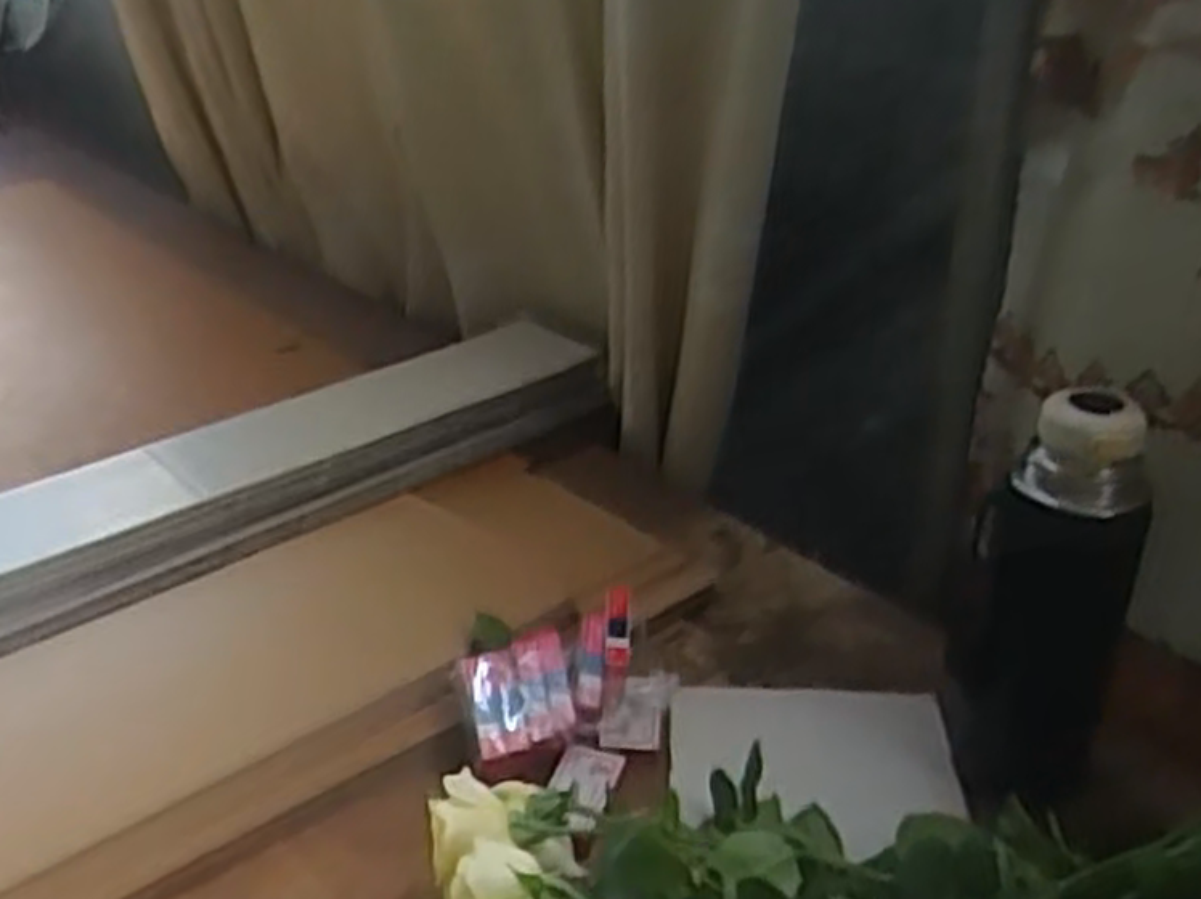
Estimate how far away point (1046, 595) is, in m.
0.69
